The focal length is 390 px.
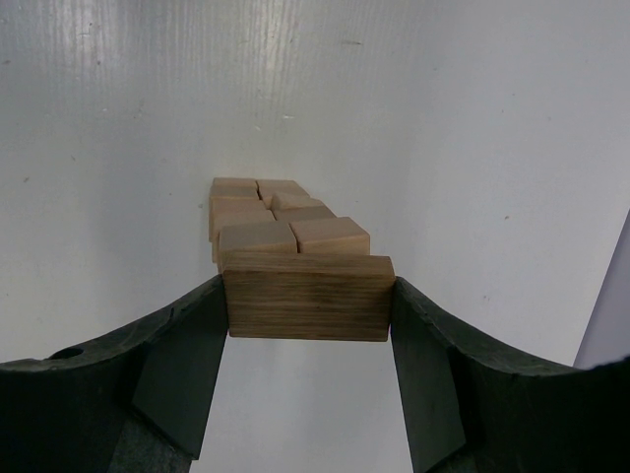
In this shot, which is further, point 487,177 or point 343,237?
point 487,177

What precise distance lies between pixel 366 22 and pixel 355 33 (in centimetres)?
1.1

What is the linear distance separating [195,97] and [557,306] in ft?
1.329

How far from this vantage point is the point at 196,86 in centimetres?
26.1

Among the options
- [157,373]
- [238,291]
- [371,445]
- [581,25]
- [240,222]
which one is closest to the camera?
[157,373]

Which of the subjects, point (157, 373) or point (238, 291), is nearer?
point (157, 373)

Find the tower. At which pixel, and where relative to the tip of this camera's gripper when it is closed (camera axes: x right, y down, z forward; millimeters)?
[281, 222], offset (-14, -24, 33)

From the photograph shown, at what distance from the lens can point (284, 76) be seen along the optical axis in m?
0.273

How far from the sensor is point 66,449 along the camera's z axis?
2.32 inches

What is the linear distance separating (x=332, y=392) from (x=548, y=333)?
24.5 cm

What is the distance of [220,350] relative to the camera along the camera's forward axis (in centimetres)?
13.3

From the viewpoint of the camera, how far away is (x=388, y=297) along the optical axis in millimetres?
141

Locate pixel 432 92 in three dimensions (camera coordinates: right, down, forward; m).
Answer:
(0.086, -0.112, 0.303)

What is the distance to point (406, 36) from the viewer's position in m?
0.285

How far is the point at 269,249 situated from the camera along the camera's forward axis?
0.154 metres

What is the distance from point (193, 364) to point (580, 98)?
1.255ft

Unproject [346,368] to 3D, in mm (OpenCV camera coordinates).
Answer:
(22, 126, 366)

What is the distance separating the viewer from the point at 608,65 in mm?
334
